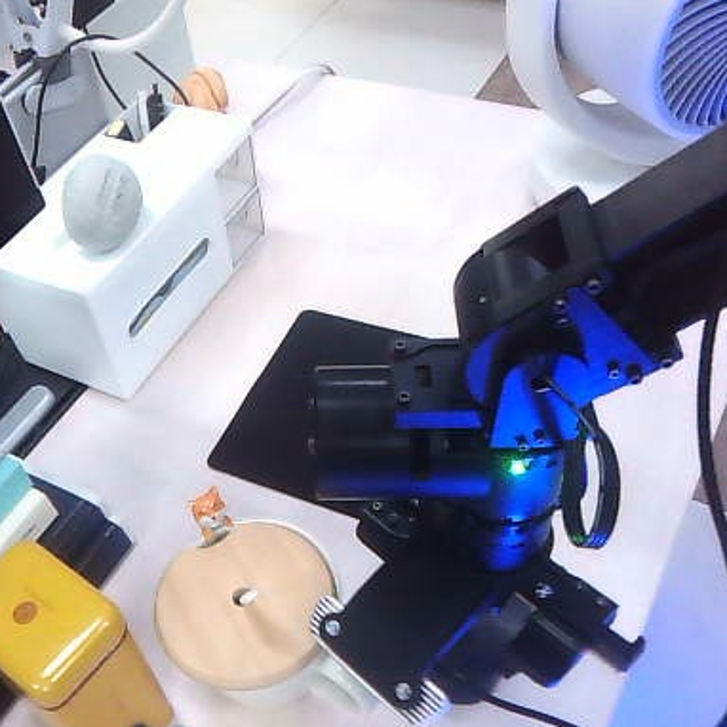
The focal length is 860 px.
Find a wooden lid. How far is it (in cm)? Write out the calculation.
Pixel: (236, 598)
Edge pixels: (169, 651), (328, 565)
Apparent span = sqrt((328 - 169)^2 + (651 - 565)^2) = 181 px
Physical span: about 10.1 cm
Distance = focal length * physical span / apparent span = 860 * 10.1 / 181 = 48.0 cm
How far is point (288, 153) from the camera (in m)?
0.909
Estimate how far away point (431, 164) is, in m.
0.857
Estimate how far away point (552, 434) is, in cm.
34.1
